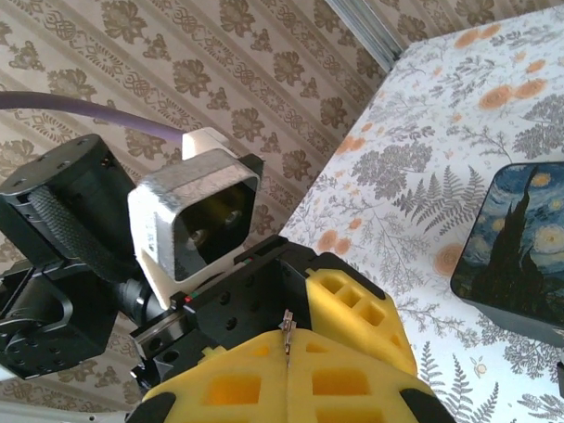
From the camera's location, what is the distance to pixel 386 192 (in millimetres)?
534

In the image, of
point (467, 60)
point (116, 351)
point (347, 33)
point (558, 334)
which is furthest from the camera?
point (347, 33)

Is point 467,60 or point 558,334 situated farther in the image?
point 467,60

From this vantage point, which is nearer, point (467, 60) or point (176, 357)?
point (176, 357)

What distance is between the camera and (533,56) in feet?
1.522

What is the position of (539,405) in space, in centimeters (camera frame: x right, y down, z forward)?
(19.4, 14.6, 27.1)

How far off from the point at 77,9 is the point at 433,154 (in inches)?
23.24

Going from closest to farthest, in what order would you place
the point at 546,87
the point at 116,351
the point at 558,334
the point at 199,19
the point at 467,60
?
the point at 558,334, the point at 546,87, the point at 467,60, the point at 199,19, the point at 116,351

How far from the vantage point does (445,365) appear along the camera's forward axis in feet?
1.106

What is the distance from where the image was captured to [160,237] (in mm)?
132

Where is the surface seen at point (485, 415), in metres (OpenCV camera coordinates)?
(0.166, 0.166, 0.292)

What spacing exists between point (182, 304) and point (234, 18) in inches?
25.23

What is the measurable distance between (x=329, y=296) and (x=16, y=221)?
0.167 m

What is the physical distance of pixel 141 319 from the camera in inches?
7.86

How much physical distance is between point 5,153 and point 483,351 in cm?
68.9

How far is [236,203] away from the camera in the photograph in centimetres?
14.6

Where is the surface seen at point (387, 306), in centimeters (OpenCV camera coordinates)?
(4.7, 4.3, 16.2)

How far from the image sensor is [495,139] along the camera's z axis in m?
0.436

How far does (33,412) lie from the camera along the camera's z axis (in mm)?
360

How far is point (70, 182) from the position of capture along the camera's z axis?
178mm

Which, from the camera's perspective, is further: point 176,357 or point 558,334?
point 558,334

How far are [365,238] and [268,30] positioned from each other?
0.451m

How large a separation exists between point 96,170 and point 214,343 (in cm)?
10.7
